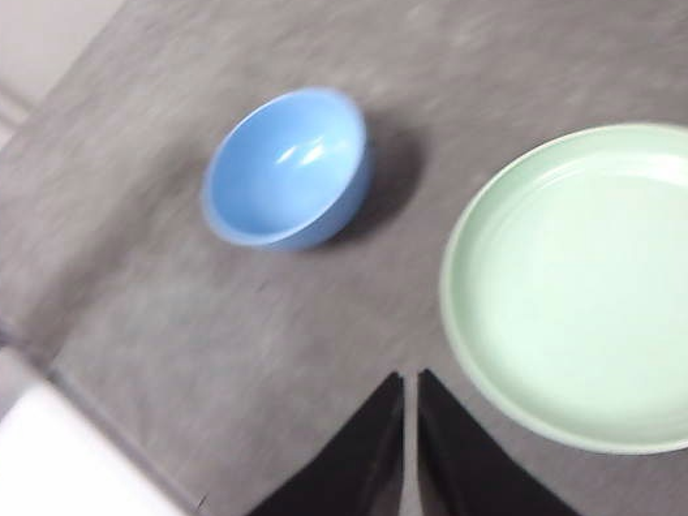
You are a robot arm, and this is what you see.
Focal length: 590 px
Question: Is a left pan the correct fix for the green plate seen at (627, 274) being off-centre?
Answer: no

Question: Suppose a camera move to centre the green plate seen at (627, 274) is too small. Which side of centre will the green plate seen at (627, 274) still be on, right or left?
Answer: right

